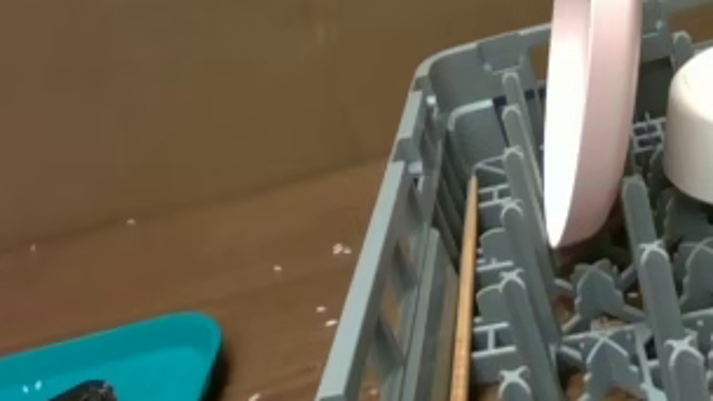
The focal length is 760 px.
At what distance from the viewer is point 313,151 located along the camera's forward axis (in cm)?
66.4

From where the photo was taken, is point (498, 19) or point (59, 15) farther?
point (59, 15)

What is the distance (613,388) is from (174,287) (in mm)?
351

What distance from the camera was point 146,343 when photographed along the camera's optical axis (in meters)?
0.506

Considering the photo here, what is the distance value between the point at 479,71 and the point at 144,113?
302mm

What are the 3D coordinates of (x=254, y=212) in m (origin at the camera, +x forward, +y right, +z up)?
(0.646, -0.080, -0.008)

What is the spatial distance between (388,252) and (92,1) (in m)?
0.410

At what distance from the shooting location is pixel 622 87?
282 millimetres

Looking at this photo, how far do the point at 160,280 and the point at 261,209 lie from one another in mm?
95

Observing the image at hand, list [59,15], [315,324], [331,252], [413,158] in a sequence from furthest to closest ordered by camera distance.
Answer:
[59,15] > [331,252] > [315,324] > [413,158]

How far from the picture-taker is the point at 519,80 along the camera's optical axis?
50.6 cm

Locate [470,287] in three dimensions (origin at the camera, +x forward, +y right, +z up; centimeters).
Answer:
(41.0, 6.2, -4.7)

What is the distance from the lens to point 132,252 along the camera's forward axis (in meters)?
0.662

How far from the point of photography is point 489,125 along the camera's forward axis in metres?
0.523

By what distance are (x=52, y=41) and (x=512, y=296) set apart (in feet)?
1.638

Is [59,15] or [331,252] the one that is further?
[59,15]

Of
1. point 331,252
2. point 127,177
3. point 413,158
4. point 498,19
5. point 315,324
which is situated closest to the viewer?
point 413,158

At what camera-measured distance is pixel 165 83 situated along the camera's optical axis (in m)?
0.651

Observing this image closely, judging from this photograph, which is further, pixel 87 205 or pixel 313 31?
pixel 87 205

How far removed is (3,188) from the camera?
727 mm

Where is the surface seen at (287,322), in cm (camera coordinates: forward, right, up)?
(48.3, -4.0, -7.3)

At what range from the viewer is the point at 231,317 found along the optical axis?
0.514m

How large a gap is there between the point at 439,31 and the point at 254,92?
0.162 meters
